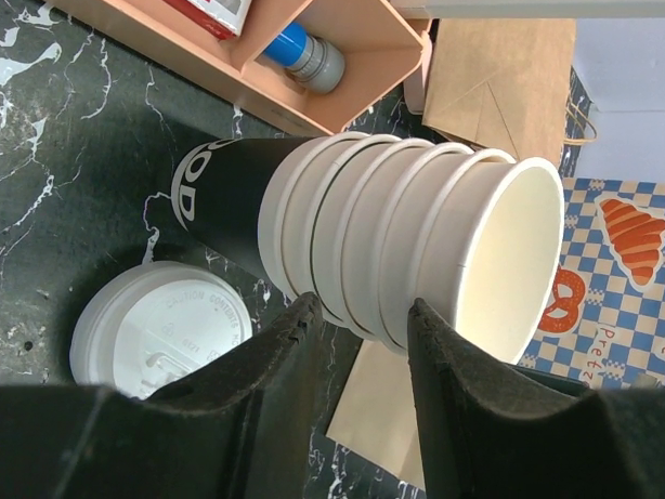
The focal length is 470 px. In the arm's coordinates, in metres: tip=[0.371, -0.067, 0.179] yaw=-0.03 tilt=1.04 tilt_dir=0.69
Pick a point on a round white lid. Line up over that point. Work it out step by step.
Round white lid: pixel (166, 319)
Where the gripper would land: (120, 225)
Gap right in the picture ≈ 0.000 m
Gap up in the picture ≈ -0.044 m
Picture right, in the arm's axes = (cos(yaw), sin(yaw)) = (cos(-0.03), sin(-0.03)) = (1.000, -0.030)
Picture up, in the arm's axes = (-sin(yaw), cos(yaw)) = (0.030, 1.000)
Move = gap right × picture right + gap up × picture up = 0.000 × (1.000, -0.030) + (-0.044) × (0.030, 1.000) = (-0.001, -0.044) m
Goal = tip + move = (0.371, -0.067) + (-0.001, -0.044) = (0.370, -0.111) m
Distance to move = √((-0.001)² + (-0.044)²) = 0.044 m
Lined up before the move (within 0.02 m)? 0.044 ≥ 0.02, so no
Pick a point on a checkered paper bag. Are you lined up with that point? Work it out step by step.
Checkered paper bag: pixel (650, 309)
Where the gripper would land: (120, 225)
Gap right in the picture ≈ 0.235 m
Gap up in the picture ≈ -0.067 m
Picture right, in the arm's axes = (cos(yaw), sin(yaw)) = (cos(-0.03), sin(-0.03)) = (1.000, -0.030)
Picture up, in the arm's axes = (-sin(yaw), cos(yaw)) = (0.030, 1.000)
Move = gap right × picture right + gap up × picture up = 0.235 × (1.000, -0.030) + (-0.067) × (0.030, 1.000) = (0.233, -0.074) m
Goal = tip + move = (0.371, -0.067) + (0.233, -0.074) = (0.604, -0.141) m
Distance to move = √(0.233² + (-0.074)²) = 0.244 m
Lined up (within 0.02 m)? 0.244 ≥ 0.02, so no
